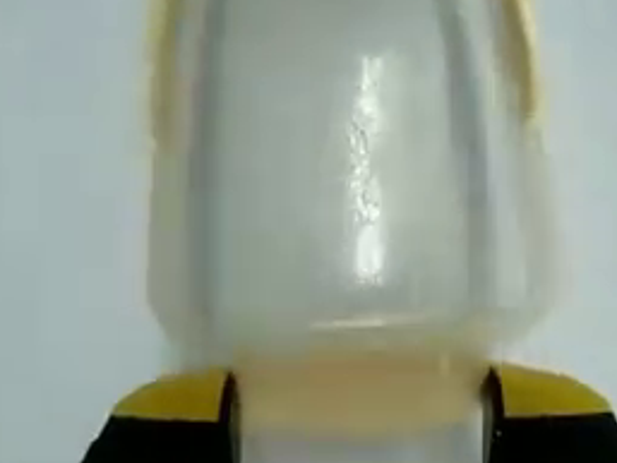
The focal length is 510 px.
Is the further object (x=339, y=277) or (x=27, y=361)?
(x=27, y=361)

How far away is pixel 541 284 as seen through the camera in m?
0.181

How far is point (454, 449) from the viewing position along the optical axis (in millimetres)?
173

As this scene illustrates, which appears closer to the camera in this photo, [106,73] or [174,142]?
[174,142]

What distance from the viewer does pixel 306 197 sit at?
0.505ft

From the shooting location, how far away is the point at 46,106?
0.199 metres

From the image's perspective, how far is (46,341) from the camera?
18.4 centimetres

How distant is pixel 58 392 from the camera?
0.593 ft

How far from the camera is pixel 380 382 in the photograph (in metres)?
0.121

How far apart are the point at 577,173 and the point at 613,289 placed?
51 mm

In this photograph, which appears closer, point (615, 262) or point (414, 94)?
point (414, 94)

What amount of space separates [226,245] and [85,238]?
7.4 cm

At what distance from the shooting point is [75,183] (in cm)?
19.3

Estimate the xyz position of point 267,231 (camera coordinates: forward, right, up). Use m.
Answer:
(0.153, -0.012, 0.000)

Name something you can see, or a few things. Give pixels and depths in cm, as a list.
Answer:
- container (349, 116): 15.9 cm

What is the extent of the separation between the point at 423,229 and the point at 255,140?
5.9 centimetres

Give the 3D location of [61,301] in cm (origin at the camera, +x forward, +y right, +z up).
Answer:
(18.6, -9.9, -3.2)

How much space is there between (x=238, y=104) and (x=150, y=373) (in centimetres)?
10.5
